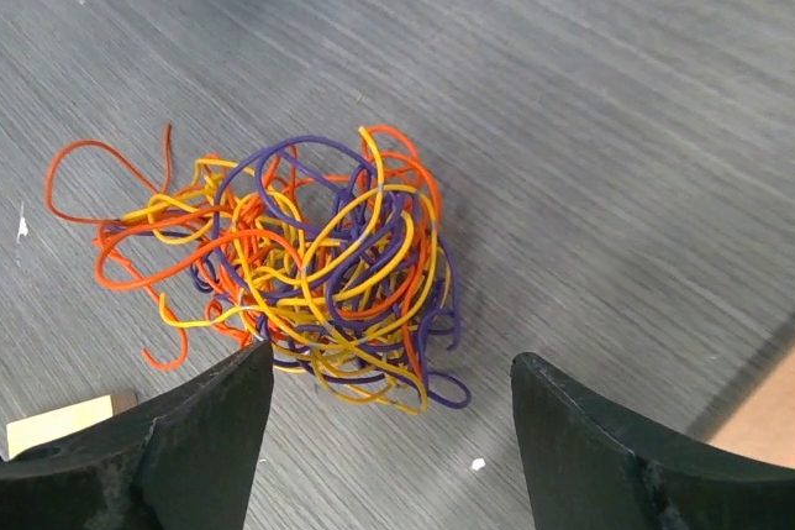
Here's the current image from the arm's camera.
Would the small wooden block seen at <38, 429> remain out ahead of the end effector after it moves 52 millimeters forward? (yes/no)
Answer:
No.
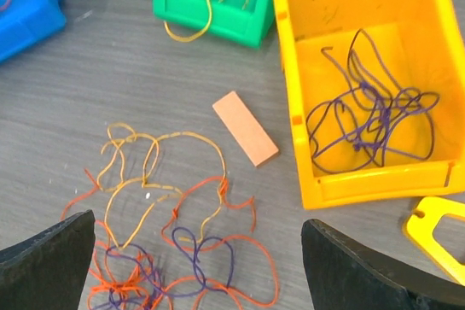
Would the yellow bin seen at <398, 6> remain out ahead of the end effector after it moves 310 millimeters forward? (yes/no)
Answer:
No.
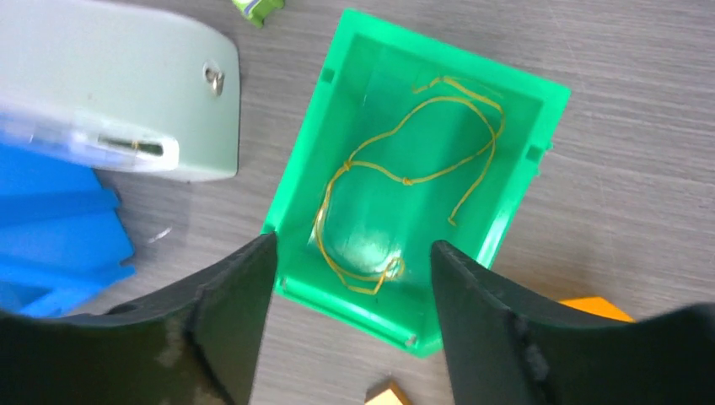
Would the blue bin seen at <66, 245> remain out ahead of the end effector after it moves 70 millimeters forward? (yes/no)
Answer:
No.
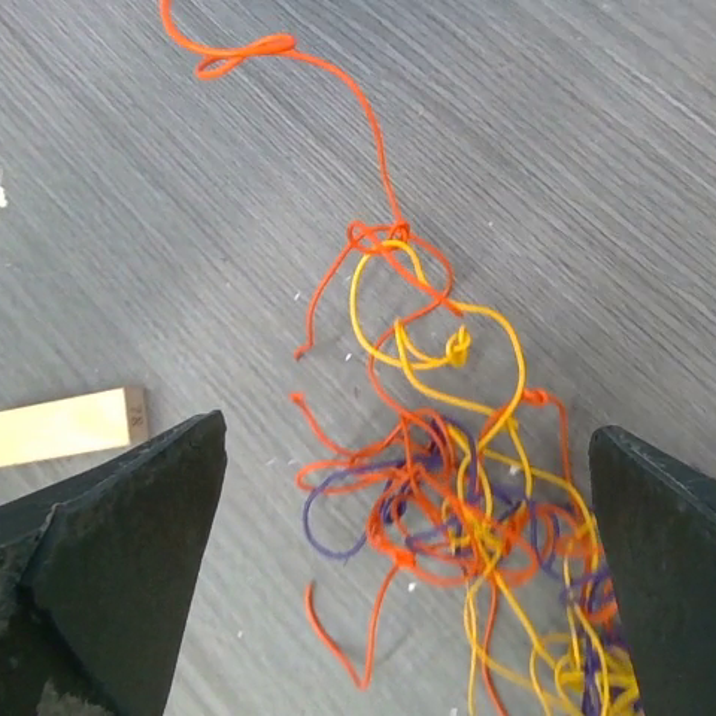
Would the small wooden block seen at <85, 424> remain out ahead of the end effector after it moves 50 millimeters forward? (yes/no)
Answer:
Yes.
